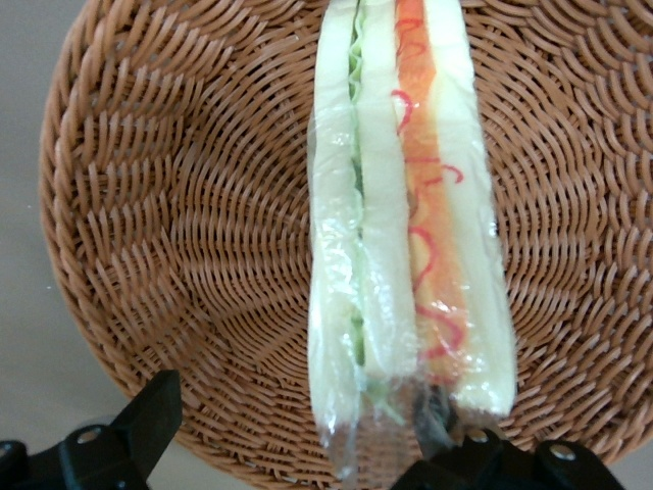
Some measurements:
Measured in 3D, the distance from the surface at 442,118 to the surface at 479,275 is 48 mm.
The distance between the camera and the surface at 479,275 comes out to 106 mm.
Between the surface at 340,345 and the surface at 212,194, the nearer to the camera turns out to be the surface at 340,345.
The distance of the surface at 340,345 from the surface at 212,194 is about 124 mm.
